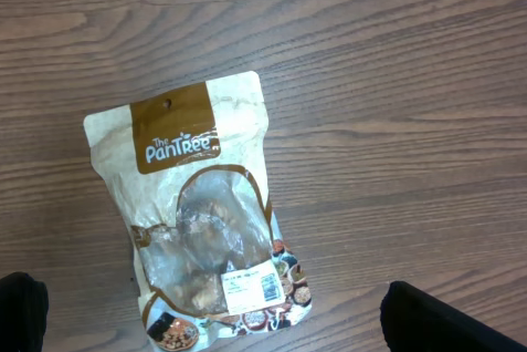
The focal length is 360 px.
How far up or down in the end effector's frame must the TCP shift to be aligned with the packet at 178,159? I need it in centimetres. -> 5.0 cm down
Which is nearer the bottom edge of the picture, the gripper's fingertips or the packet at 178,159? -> The gripper's fingertips
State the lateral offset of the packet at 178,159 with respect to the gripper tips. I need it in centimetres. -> 2.8 cm to the left
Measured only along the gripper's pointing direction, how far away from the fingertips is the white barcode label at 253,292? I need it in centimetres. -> 15.4 cm
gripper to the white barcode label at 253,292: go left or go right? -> Right
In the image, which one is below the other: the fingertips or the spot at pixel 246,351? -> The spot at pixel 246,351
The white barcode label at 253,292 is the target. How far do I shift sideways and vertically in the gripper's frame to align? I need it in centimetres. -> 3.5 cm to the right, 15.5 cm down
